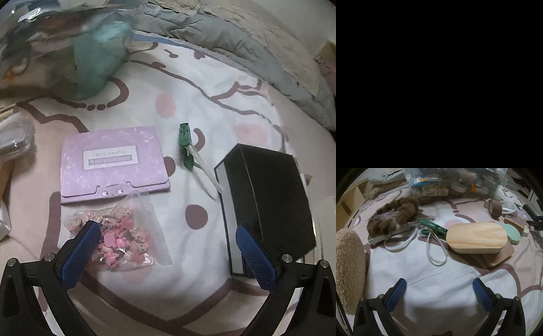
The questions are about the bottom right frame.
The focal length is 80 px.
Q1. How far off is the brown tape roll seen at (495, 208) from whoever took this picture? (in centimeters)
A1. 11.8 cm

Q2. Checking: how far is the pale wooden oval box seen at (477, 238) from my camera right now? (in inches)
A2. 3.4 in

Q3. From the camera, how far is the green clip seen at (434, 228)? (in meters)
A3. 0.117 m

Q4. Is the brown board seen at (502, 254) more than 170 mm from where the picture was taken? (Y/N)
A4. N

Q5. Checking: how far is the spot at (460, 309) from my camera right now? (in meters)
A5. 0.080 m

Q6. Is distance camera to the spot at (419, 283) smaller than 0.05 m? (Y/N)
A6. N

